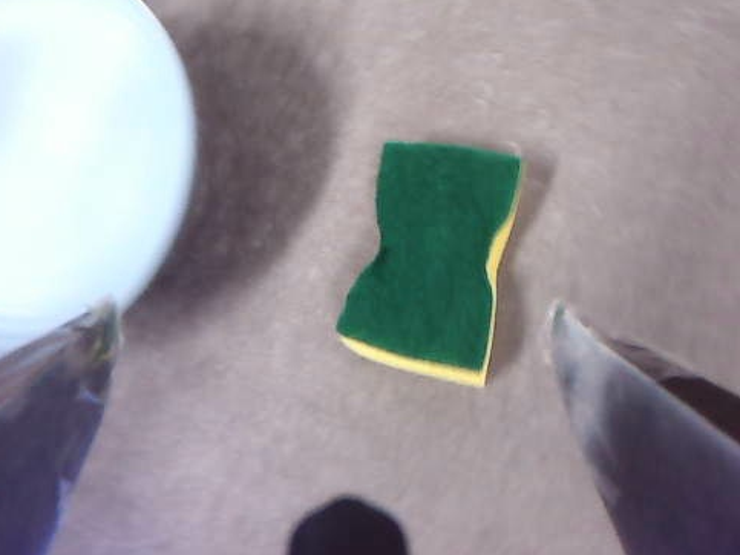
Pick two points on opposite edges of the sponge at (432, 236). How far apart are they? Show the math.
Physical span ≈ 10.5 cm
Edge pixels: (408, 370), (449, 142)
Apparent span = √((449 − 408)² + (370 − 142)²) = 232 px
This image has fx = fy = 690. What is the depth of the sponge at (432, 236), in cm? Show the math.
Distance = focal length × physical span ÷ apparent span = 690 × 10.5 ÷ 232 = 31.2 cm
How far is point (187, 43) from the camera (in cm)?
44.5
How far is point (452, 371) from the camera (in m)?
0.29
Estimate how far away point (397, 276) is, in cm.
31.0
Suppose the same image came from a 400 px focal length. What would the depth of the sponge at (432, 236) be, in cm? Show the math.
Distance = focal length × physical span ÷ apparent span = 400 × 10.5 ÷ 232 = 18.1 cm
